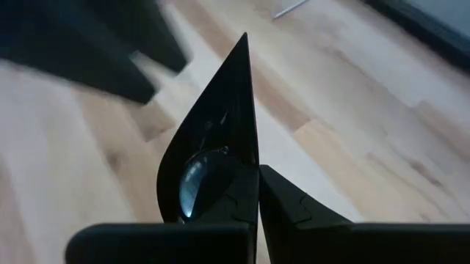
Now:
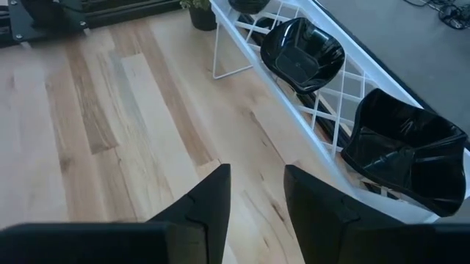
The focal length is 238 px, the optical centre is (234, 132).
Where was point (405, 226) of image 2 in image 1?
on the gripper
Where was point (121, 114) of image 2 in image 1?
[167, 83]
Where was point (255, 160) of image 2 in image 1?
[367, 111]
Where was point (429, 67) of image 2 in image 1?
out of view
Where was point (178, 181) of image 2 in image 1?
[275, 157]
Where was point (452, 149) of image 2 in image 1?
out of view
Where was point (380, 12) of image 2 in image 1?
out of view
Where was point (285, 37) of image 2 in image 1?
out of view
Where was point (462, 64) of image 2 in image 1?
out of view
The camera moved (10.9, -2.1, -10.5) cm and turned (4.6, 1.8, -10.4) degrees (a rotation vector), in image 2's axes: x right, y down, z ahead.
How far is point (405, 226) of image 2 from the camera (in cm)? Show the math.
Match in image 1: it moves with the camera, so can't triangulate
Depth ≈ 4.0 cm
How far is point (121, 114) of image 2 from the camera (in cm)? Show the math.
Match in image 1: (167, 83)
Lens distortion: small
With the camera's turn undone = (167, 83) rotated by (-4.6, -1.8, 10.4) degrees = (168, 90)
Shift in x = 168 - 121 = 47 px
Pixels from centre = 168 - 234 = -66 px
Depth = (focal length · move right - pixels from centre · move ahead) / shift = (238 · 10.9 - (-66) · (-10.5)) / 47 = (2594.2 - 693) / 47 = 1901.2 / 47 = 40.5 cm
